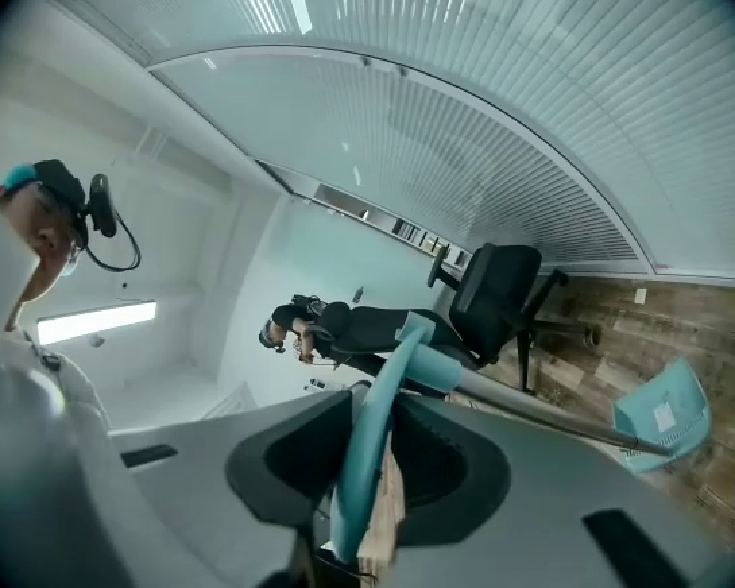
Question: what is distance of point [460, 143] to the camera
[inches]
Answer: About 20.5 in.

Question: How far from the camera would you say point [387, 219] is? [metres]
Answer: About 2.322 m from the camera.

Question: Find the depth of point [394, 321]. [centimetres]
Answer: Point [394, 321] sits about 96.7 cm away.

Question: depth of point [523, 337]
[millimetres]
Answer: It's roughly 811 mm from the lens.

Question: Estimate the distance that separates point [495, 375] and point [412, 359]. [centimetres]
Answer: Best guess: 129.3 cm.

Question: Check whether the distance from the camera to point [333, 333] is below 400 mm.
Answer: No

